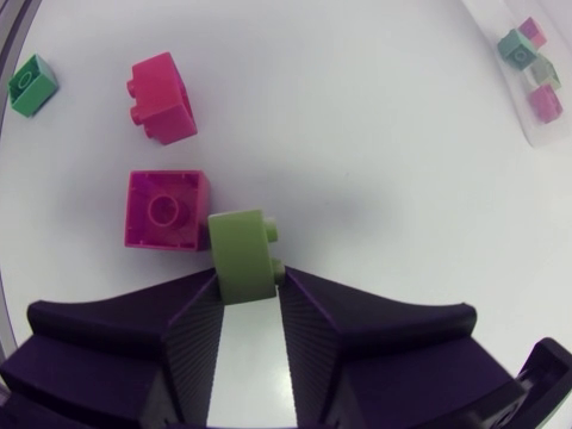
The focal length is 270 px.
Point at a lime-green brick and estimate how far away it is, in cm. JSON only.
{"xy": [241, 232], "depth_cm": 9.2}
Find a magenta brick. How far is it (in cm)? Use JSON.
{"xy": [162, 112], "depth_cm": 10.2}
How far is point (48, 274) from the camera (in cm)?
12.0
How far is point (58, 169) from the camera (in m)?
0.13
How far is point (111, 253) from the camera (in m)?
0.12
